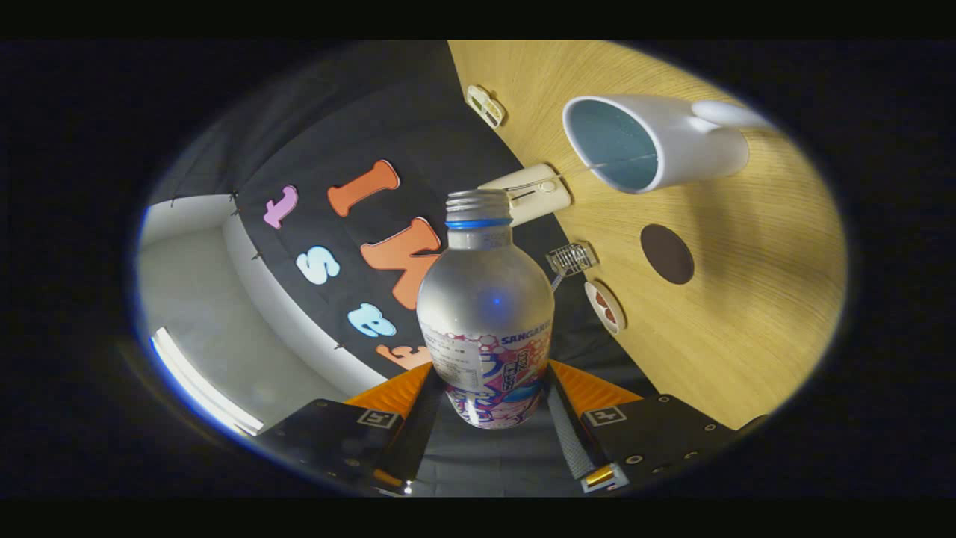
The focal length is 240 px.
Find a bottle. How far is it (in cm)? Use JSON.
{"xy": [486, 300], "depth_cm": 9.3}
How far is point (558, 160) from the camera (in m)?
0.37
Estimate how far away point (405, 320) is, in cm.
105.7
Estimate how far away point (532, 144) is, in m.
0.42
